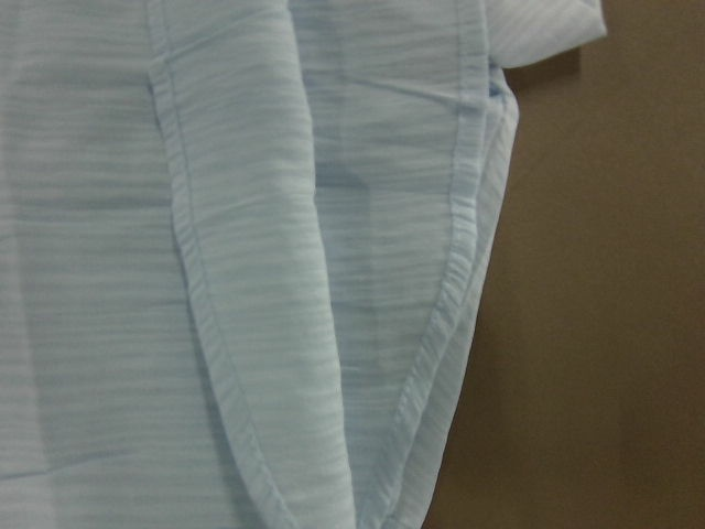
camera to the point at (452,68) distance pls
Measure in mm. 173mm
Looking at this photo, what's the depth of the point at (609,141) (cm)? 18.5cm
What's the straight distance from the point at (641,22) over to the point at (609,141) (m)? 0.049m
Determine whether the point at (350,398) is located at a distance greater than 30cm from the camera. no
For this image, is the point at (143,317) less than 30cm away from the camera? yes
